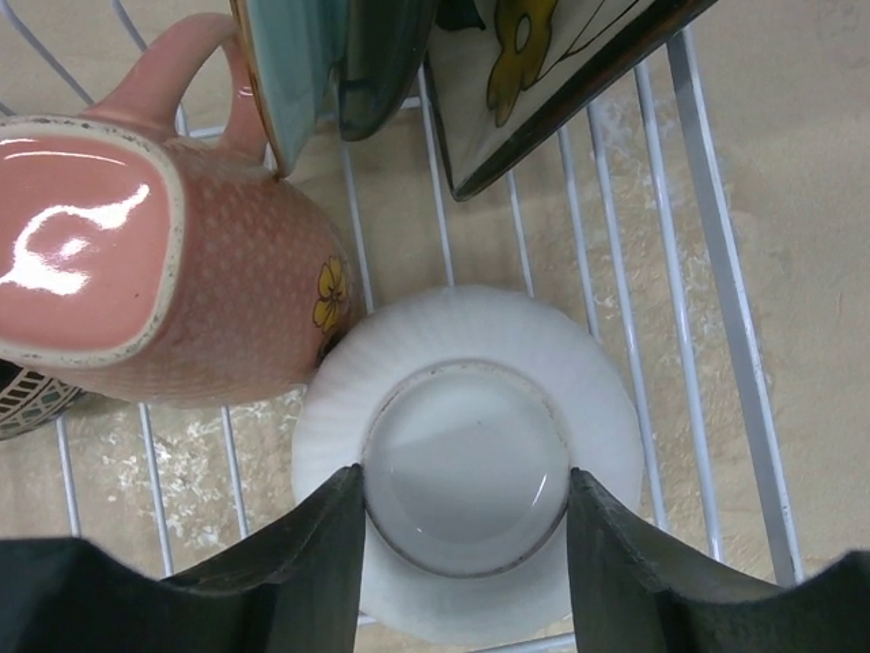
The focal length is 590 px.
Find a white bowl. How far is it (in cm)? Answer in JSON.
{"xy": [465, 397], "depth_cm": 13.7}
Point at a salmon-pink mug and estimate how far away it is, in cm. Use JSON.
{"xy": [142, 272], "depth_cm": 11.5}
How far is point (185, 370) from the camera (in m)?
0.133
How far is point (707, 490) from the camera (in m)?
0.248
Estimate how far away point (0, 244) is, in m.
0.115
